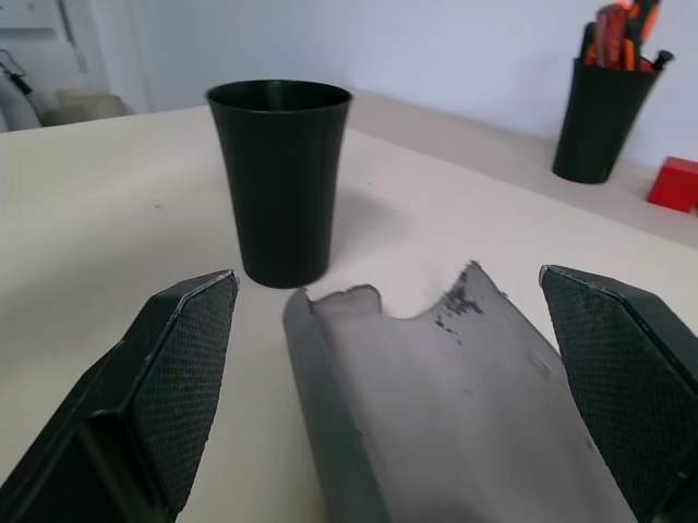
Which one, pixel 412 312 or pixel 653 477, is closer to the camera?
pixel 653 477

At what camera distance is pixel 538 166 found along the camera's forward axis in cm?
49.2

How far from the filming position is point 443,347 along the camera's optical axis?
0.23 metres

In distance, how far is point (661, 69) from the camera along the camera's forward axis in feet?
1.32

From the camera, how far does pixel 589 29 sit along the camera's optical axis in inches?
16.31

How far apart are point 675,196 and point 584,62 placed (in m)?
0.16

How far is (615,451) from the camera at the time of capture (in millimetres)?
73

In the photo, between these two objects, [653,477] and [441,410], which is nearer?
[653,477]

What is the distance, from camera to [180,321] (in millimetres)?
70

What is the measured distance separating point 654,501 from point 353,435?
9.9cm

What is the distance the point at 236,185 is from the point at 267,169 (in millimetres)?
27

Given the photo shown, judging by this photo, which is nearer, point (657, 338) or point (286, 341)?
point (657, 338)

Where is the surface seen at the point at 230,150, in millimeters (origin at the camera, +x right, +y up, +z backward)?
(-60, 58, -225)

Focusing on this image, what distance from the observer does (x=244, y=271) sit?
288 millimetres

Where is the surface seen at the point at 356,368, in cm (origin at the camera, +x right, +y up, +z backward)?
(0.5, -5.5, -22.0)

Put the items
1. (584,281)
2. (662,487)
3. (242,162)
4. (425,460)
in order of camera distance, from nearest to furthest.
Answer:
(662,487)
(584,281)
(425,460)
(242,162)

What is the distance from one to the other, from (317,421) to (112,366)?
0.390ft

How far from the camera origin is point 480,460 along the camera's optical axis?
0.18 metres

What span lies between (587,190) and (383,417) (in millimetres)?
370

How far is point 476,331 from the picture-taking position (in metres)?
0.23

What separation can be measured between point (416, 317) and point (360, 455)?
4.77 inches

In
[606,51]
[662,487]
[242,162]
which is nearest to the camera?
[662,487]

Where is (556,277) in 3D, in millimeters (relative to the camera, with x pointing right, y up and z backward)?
(46, -3, -93)
